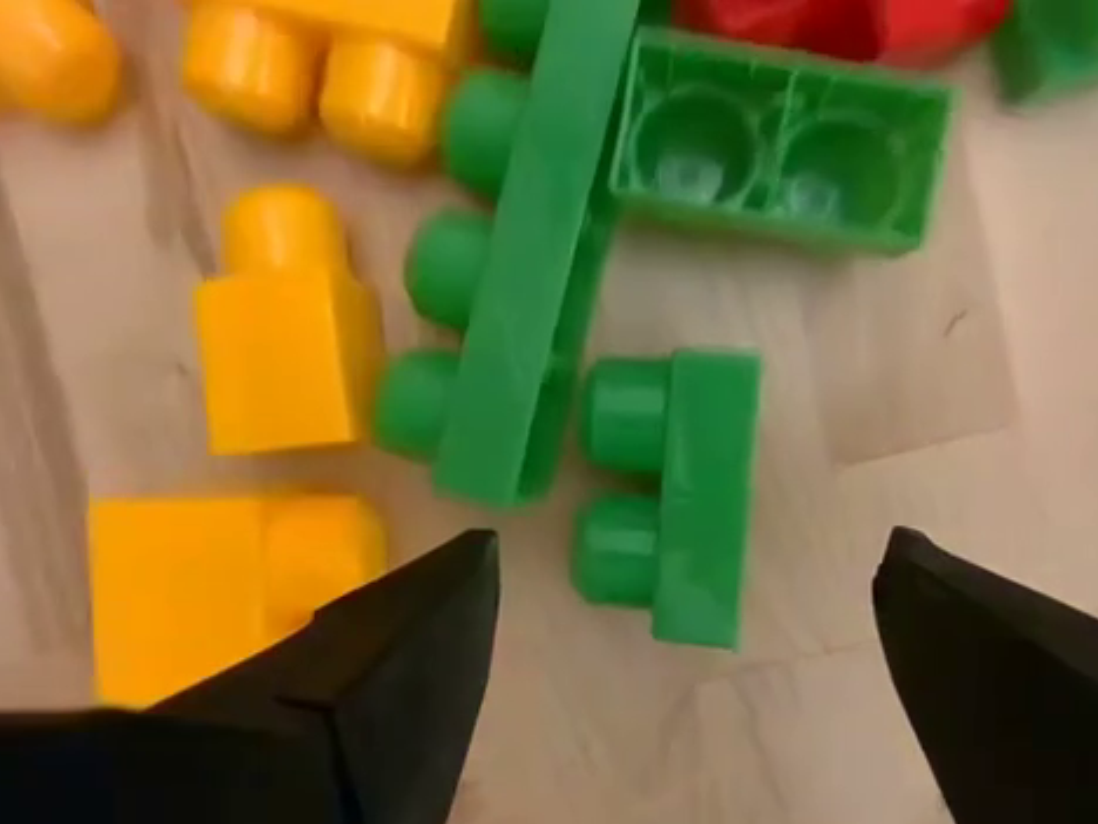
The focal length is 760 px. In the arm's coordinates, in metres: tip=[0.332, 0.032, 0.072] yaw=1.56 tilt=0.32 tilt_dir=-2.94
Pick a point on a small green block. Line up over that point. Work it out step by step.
Small green block: pixel (672, 496)
Spot straight below the gripper: (688, 502)
Offset right in the image ~ -0.003 m
Offset up in the image ~ 0.001 m
Image right, in the arm's axes = (cos(yaw), sin(yaw)) = (cos(1.56), sin(1.56)) = (0.011, 1.000)
Image up, in the arm's axes = (-sin(yaw), cos(yaw)) = (-1.000, 0.011)
Move = offset right * image right + offset up * image up = -0.003 * (0.011, 1.000) + 0.001 * (-1.000, 0.011) = (-0.001, -0.003) m
Goal = tip + move = (0.332, 0.032) + (-0.001, -0.003) = (0.331, 0.029) m
Length of the move = sqrt((-0.001)**2 + (-0.003)**2) = 0.003 m
Already lined up (within 0.02 m)? 0.003 < 0.02, so yes
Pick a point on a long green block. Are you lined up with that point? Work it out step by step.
Long green block: pixel (529, 245)
Spot straight below the gripper: (688, 502)
Offset right in the image ~ -0.032 m
Offset up in the image ~ 0.053 m
Image right, in the arm's axes = (cos(yaw), sin(yaw)) = (cos(1.56), sin(1.56)) = (0.011, 1.000)
Image up, in the arm's axes = (-sin(yaw), cos(yaw)) = (-1.000, 0.011)
Move = offset right * image right + offset up * image up = -0.032 * (0.011, 1.000) + 0.053 * (-1.000, 0.011) = (-0.053, -0.031) m
Goal = tip + move = (0.332, 0.032) + (-0.053, -0.031) = (0.279, 0.001) m
Length of the move = sqrt((-0.053)**2 + (-0.031)**2) = 0.061 m
Lined up (within 0.02 m)? 0.061 >= 0.02, so no
